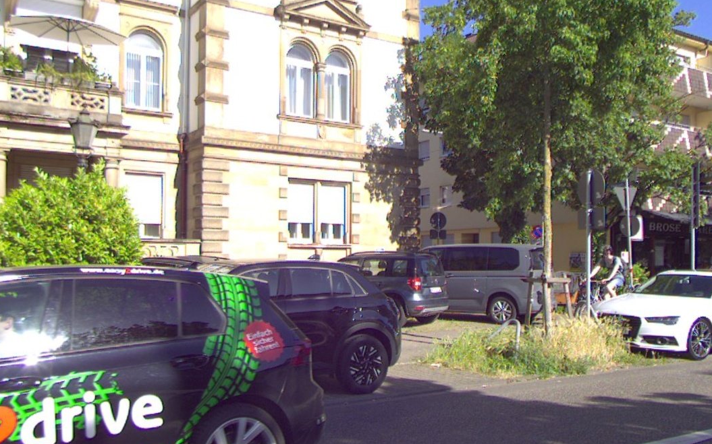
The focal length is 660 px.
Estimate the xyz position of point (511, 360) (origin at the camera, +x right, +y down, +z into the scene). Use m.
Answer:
(2.20, 1.89, 9.54)

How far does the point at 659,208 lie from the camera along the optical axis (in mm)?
28685

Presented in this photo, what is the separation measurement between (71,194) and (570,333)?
8.28 m

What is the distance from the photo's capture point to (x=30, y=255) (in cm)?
1010

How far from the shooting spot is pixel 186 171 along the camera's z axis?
19014mm

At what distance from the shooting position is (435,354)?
1016 cm

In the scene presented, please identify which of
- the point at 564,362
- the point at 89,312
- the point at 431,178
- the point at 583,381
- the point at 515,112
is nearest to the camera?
the point at 89,312

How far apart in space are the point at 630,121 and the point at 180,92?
51.7ft

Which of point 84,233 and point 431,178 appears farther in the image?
point 431,178

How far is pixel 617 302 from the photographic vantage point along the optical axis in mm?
11525

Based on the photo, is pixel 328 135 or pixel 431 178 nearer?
pixel 328 135

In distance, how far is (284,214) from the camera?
778 inches

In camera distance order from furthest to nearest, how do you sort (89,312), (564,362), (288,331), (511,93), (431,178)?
(431,178) > (511,93) > (564,362) > (288,331) > (89,312)

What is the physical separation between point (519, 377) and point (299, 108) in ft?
44.9

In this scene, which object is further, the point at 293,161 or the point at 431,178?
the point at 431,178

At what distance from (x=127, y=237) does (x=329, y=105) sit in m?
10.9

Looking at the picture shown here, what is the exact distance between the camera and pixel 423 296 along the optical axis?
14981 millimetres

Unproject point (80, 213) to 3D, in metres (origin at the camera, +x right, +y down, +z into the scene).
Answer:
(-4.63, -0.14, 10.88)

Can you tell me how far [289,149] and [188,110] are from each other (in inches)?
123

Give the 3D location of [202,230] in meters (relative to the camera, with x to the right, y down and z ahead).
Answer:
(-4.24, 0.22, 18.03)

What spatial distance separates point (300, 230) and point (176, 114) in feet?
16.5

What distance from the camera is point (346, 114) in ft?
69.4

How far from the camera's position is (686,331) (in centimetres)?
1118
